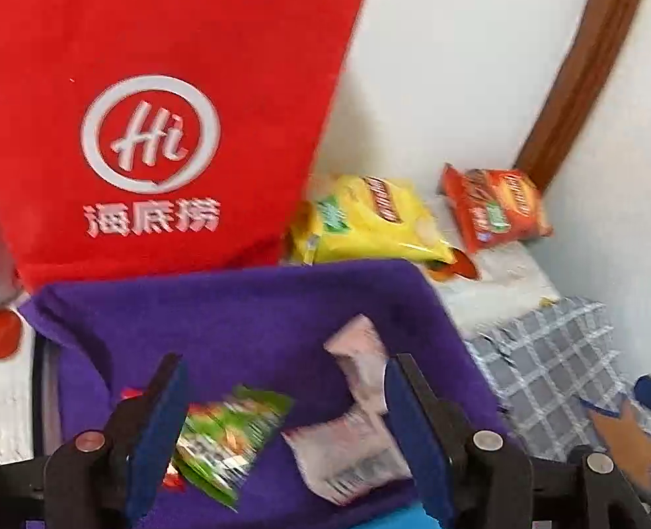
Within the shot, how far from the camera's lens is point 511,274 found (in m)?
0.494

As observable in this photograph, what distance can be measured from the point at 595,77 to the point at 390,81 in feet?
1.168

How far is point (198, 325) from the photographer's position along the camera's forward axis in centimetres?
31.0

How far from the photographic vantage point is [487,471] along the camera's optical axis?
69 millimetres

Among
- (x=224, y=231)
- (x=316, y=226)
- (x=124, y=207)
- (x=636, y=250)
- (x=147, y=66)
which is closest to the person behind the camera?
(x=147, y=66)

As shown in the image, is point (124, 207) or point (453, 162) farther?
point (453, 162)

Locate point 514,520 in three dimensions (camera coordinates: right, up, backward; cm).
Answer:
(3.4, -4.4, -5.5)

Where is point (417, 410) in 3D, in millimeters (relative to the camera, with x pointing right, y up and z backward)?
(22, -35, -91)

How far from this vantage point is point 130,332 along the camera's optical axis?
28.6 centimetres

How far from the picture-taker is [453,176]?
51.9cm

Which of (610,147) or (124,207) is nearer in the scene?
(124,207)

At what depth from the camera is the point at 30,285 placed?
0.258 metres

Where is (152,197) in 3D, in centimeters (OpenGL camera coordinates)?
(-11.5, 4.5, -25.2)

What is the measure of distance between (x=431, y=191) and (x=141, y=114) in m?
0.455

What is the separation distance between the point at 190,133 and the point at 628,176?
0.594m

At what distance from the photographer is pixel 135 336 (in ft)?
0.939

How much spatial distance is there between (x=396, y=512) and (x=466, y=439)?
0.170 m

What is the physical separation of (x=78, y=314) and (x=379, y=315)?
0.845ft

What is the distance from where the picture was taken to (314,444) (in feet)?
0.843

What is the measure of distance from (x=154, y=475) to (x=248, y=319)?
255mm

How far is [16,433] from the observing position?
8.12 inches

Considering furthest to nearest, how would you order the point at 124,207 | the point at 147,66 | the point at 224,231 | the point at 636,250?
1. the point at 636,250
2. the point at 224,231
3. the point at 124,207
4. the point at 147,66

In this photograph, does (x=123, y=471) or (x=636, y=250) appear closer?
(x=123, y=471)
